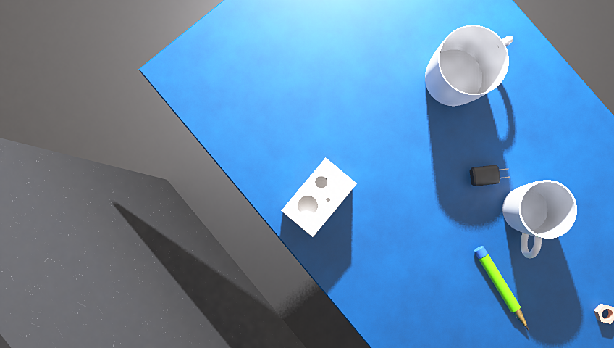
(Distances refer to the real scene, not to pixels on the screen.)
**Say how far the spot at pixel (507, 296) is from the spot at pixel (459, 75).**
approx. 0.346 meters

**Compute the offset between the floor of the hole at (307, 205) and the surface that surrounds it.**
approx. 0.013 meters

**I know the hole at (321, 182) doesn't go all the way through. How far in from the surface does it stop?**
approx. 0.018 meters

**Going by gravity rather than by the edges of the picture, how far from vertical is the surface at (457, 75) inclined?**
approx. 90°

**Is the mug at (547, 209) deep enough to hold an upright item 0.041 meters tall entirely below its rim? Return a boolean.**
true

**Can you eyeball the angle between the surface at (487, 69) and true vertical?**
approx. 4°

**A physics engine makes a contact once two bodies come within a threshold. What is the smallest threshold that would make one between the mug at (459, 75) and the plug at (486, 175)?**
approx. 0.097 meters

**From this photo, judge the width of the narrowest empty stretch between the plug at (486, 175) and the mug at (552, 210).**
approx. 0.020 meters

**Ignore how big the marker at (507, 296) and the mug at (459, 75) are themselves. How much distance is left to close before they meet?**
approx. 0.218 meters

